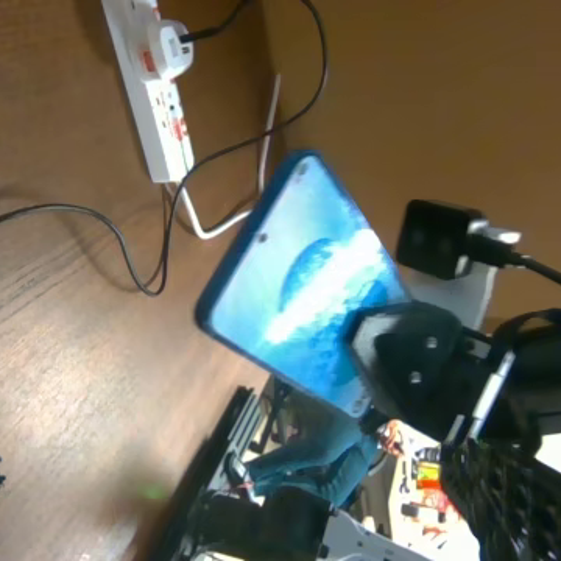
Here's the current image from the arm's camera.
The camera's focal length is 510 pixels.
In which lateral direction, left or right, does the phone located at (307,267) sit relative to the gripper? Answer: right
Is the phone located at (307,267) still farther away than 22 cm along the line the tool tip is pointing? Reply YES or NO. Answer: NO
